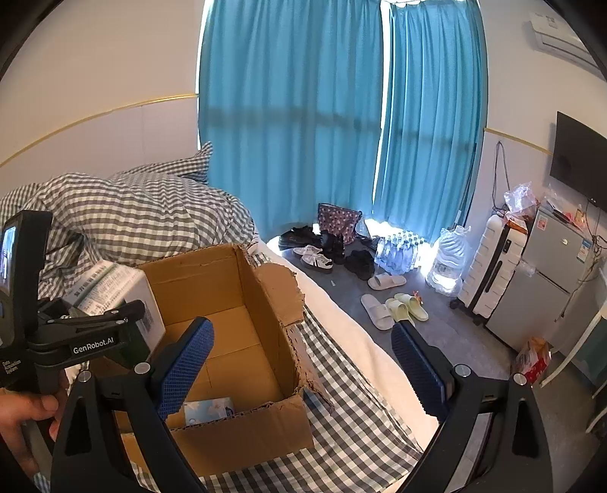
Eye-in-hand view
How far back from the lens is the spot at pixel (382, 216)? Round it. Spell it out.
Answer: Two hundred twenty-six centimetres.
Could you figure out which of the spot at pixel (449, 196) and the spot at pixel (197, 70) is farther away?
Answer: The spot at pixel (449, 196).
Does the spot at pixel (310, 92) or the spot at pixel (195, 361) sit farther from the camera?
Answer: The spot at pixel (310, 92).
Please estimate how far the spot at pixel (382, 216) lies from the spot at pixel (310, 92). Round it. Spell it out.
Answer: One hundred thirty-eight centimetres.
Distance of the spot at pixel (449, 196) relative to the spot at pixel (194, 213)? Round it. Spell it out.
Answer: One hundred eighty-six centimetres.
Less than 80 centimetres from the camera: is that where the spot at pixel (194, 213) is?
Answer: Yes.
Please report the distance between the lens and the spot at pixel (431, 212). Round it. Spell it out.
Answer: One hundred eighty centimetres.
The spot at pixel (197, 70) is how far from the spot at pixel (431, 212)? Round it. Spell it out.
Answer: Two hundred four centimetres.
